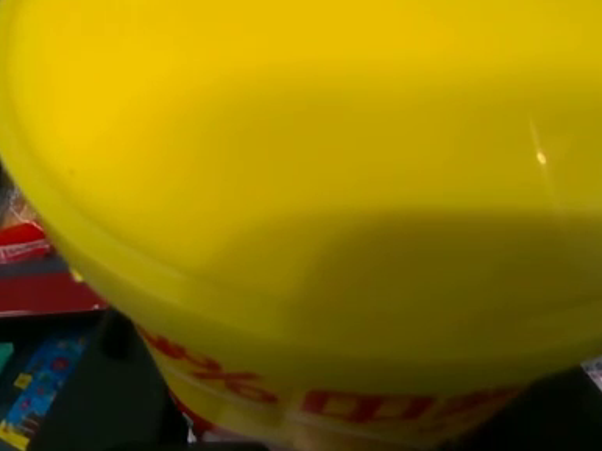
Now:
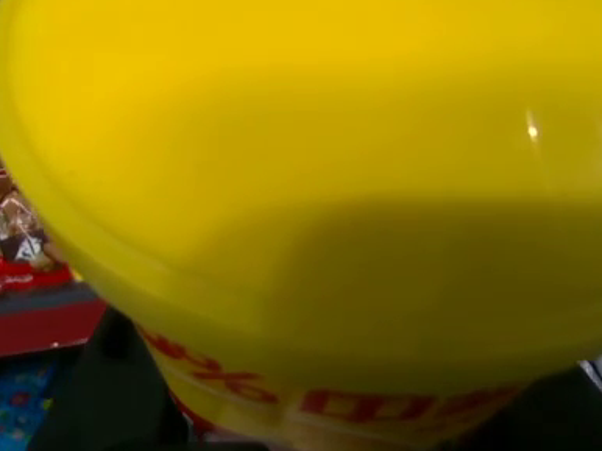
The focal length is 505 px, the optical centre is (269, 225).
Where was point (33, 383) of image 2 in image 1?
[73, 349]
